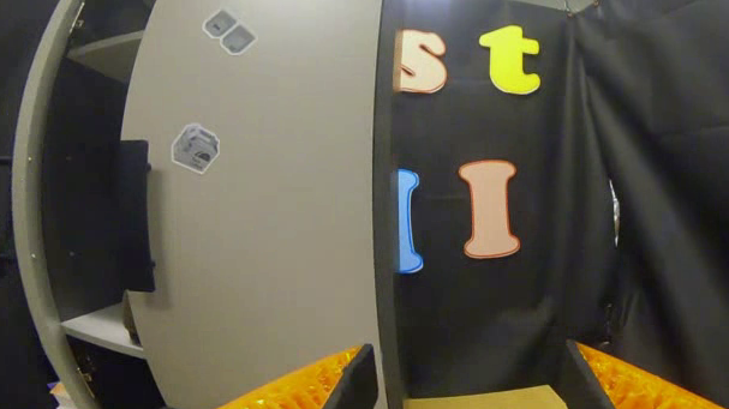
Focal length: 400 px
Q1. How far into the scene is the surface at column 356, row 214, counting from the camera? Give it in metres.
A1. Roughly 0.346 metres from the viewpoint.

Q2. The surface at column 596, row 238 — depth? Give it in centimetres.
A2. About 90.0 centimetres.

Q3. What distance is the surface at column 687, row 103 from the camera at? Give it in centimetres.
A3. Its depth is about 58.6 centimetres.

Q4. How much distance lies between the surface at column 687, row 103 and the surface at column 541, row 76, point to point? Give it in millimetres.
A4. About 501 millimetres, straight-line.

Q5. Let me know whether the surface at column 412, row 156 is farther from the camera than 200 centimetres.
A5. No.

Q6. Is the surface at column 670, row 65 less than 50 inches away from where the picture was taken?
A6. Yes.

